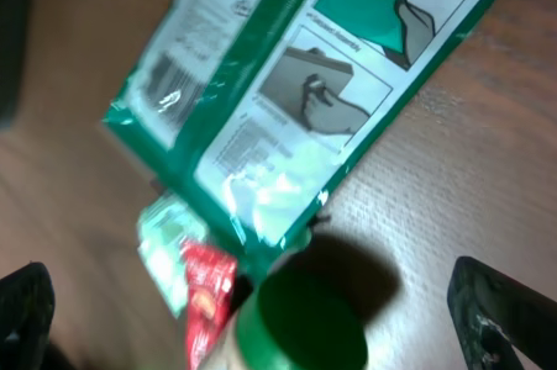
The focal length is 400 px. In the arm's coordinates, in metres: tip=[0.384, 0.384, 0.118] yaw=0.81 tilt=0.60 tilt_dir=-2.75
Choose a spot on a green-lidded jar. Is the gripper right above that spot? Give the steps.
Green-lidded jar: at (292, 334)
Spot straight below the gripper: (380, 175)
Gap right in the image ≈ -0.024 m
Gap up in the image ≈ -0.072 m
Image right, in the arm's axes = (cos(yaw), sin(yaw)) = (cos(0.81), sin(0.81)) = (0.689, 0.724)
Image up, in the arm's axes = (-sin(yaw), cos(yaw)) = (-0.724, 0.689)
Move = gap right × image right + gap up × image up = -0.024 × (0.689, 0.724) + (-0.072) × (-0.724, 0.689) = (0.036, -0.067) m
New position = tip + move = (0.384, 0.384) + (0.036, -0.067) = (0.420, 0.317) m
Distance to move = √(0.036² + (-0.067)²) = 0.076 m
Lined up (within 0.02 m)? 0.076 ≥ 0.02, so no
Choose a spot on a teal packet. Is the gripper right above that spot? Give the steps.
Teal packet: at (319, 17)
Spot straight below the gripper: (380, 175)
Gap right in the image ≈ -0.026 m
Gap up in the image ≈ 0.076 m
Image right, in the arm's axes = (cos(yaw), sin(yaw)) = (cos(0.81), sin(0.81)) = (0.689, 0.724)
Image up, in the arm's axes = (-sin(yaw), cos(yaw)) = (-0.724, 0.689)
Move = gap right × image right + gap up × image up = -0.026 × (0.689, 0.724) + 0.076 × (-0.724, 0.689) = (-0.073, 0.034) m
New position = tip + move = (0.384, 0.384) + (-0.073, 0.034) = (0.311, 0.418) m
Distance to move = √((-0.073)² + 0.034²) = 0.081 m
Lined up (within 0.02 m)? 0.081 ≥ 0.02, so no
